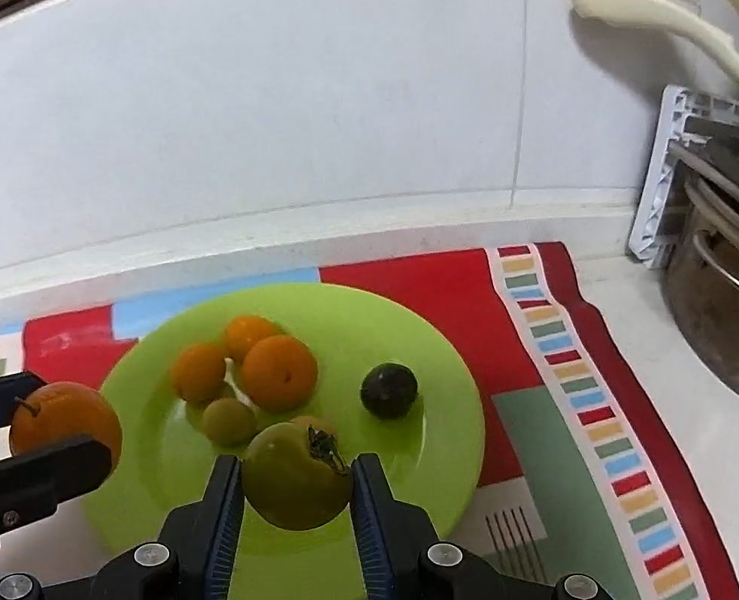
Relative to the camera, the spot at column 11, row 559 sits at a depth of 6.5 inches.
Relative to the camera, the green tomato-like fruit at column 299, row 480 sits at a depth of 4.1 inches.
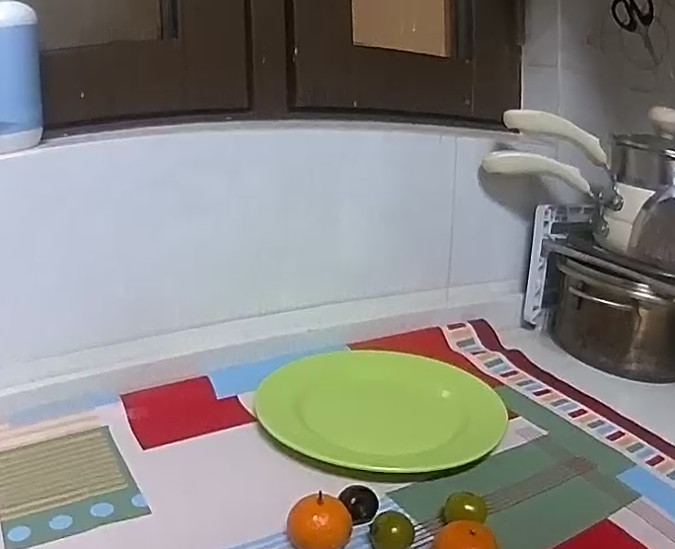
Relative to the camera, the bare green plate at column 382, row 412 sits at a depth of 20.7 inches.
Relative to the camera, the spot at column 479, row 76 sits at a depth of 30.0 inches.
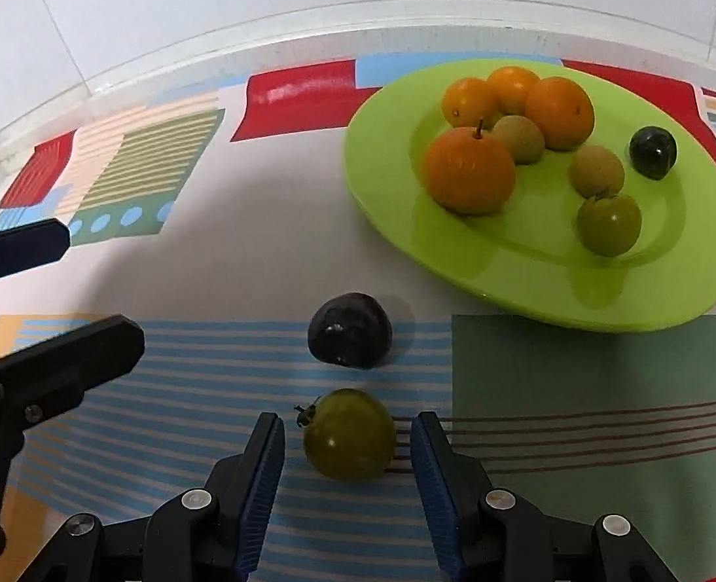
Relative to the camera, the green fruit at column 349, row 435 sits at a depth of 4.2 inches.
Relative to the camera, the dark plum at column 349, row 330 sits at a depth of 5.1 inches.
